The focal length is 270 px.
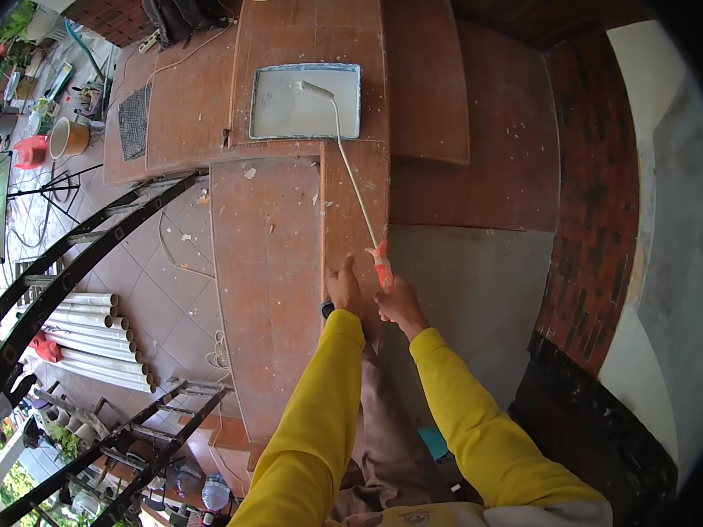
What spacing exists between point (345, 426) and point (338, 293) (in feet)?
0.732

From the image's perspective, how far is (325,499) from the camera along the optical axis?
0.693ft

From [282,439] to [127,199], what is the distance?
1.344m

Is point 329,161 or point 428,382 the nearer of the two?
point 428,382

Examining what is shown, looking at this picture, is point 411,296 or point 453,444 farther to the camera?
point 411,296

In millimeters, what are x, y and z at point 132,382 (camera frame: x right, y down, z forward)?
(-1685, 925, 1417)

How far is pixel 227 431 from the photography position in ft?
5.190

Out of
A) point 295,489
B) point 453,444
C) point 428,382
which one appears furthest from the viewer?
point 428,382

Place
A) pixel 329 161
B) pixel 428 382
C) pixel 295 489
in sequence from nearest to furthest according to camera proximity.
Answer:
pixel 295 489 < pixel 428 382 < pixel 329 161

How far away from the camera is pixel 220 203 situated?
107.0cm

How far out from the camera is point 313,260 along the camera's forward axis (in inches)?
47.40

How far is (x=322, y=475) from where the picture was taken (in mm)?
231

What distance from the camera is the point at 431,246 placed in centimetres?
135.4

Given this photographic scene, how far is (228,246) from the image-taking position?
1.128 m

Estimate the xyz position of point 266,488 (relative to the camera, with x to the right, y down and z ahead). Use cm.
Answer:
(-8.1, 23.1, 19.4)

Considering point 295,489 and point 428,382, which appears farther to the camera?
point 428,382

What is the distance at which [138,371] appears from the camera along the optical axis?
1.403 meters

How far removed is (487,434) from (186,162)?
51.86 inches

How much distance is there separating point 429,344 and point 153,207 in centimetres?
103.1

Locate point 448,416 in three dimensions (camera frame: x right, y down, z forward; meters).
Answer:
(0.156, 0.235, 0.351)

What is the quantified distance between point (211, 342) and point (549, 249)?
227.0 centimetres

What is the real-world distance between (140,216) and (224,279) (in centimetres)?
51.4

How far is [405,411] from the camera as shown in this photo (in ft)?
1.833
